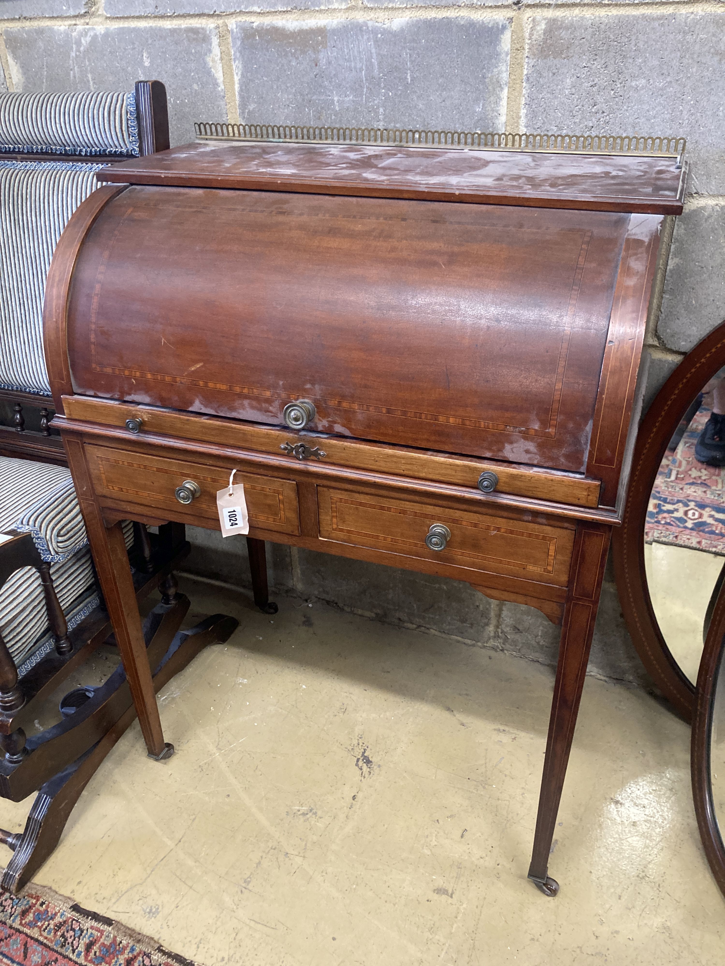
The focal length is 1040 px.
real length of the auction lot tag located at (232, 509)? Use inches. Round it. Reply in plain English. Tip to tip, the auction lot tag located at (232, 509) measures about 4 in.
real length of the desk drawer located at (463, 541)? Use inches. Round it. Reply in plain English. Tip to tip, the desk drawer located at (463, 541) measures about 13 in.
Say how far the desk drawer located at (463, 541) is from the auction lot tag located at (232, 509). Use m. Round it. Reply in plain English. Taking depth into account, the desk drawer located at (463, 541) and the auction lot tag located at (232, 509) are 0.33 m apart.
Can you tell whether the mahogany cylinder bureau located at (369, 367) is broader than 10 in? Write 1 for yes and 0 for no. 1
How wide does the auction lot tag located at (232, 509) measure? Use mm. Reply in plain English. The auction lot tag located at (232, 509) measures 39 mm across.
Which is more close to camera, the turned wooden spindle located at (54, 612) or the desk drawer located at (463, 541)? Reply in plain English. In the depth comparison of the turned wooden spindle located at (54, 612) and the desk drawer located at (463, 541), the closer one is the desk drawer.
